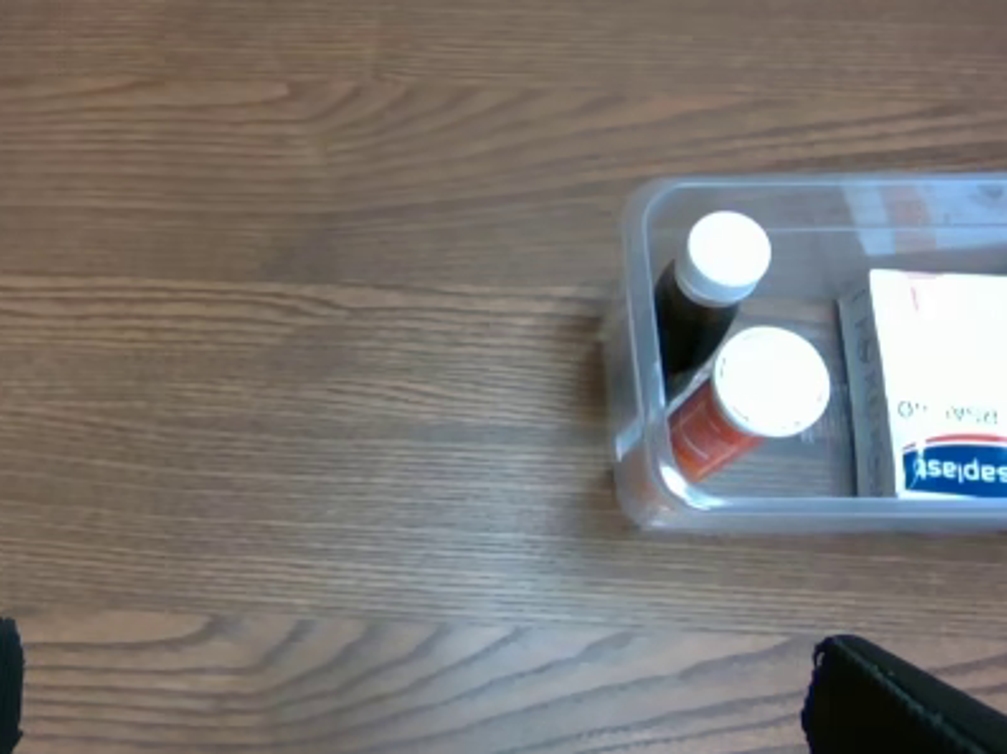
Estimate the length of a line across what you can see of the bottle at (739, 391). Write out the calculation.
Real size: about 2.9 cm
Opposite edges: (720, 350), (763, 440)
Apparent size = sqrt((763 - 720)^2 + (440 - 350)^2) = 100 px
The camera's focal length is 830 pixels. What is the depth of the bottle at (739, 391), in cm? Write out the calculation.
Depth = focal length * real size / apparent size = 830 * 2.9 / 100 = 24.1 cm
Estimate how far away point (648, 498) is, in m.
0.34
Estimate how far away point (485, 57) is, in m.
0.46
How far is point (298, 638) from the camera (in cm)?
35.6
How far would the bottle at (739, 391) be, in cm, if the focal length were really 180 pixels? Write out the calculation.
Depth = focal length * real size / apparent size = 180 * 2.9 / 100 = 5.2 cm
